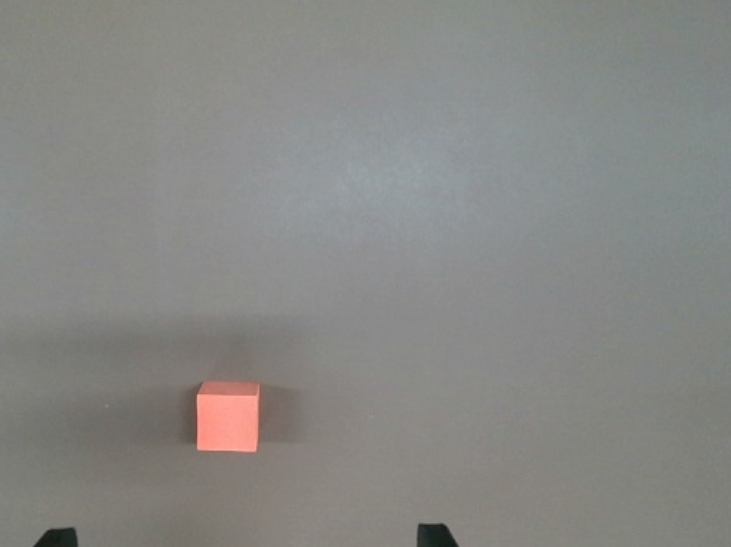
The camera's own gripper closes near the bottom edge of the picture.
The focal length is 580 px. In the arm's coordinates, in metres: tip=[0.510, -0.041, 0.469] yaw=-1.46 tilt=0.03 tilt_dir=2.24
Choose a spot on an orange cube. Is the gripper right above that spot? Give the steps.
Orange cube: pixel (229, 405)
Going straight down, the gripper lands at: (282, 325)
Gap right in the image: about -0.056 m
Gap up in the image: about -0.074 m
Image right, in the arm's axes = (cos(yaw), sin(yaw)) = (cos(-1.46), sin(-1.46)) = (0.111, -0.994)
Image up, in the arm's axes = (-sin(yaw), cos(yaw)) = (0.994, 0.111)
Move = gap right * image right + gap up * image up = -0.056 * (0.111, -0.994) + (-0.074) * (0.994, 0.111) = (-0.080, 0.047) m
Target = tip + move = (0.510, -0.041) + (-0.080, 0.047) = (0.430, 0.006) m
Distance to move = sqrt((-0.080)^2 + 0.047^2) = 0.093 m
Lined up (within 0.02 m)? 0.093 >= 0.02, so no
